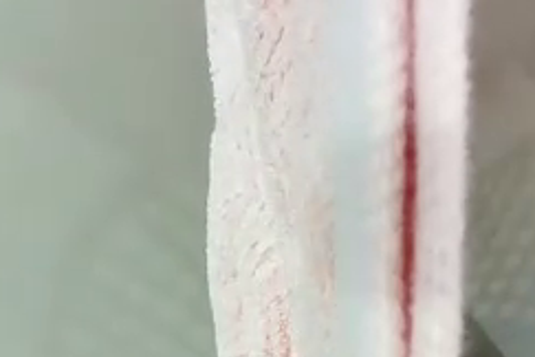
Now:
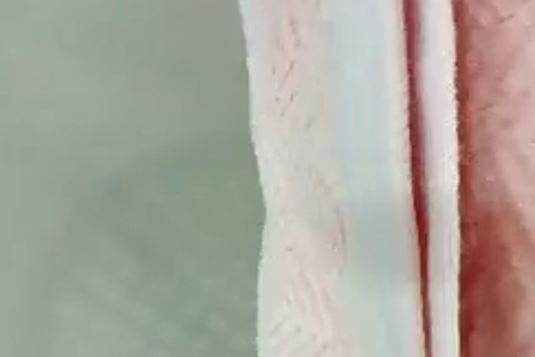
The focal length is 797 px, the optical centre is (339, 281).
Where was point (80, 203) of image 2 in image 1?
[96, 196]
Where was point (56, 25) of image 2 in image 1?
[74, 3]
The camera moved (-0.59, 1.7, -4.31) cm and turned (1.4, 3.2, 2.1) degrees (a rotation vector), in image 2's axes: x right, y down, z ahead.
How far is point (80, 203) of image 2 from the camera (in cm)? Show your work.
In image 1: (96, 196)
Lens distortion: too large to triangulate
Estimated depth ≈ 52.4 cm
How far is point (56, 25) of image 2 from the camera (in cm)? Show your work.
In image 1: (74, 3)
Lens distortion: too large to triangulate
Estimated depth ≈ 49.3 cm
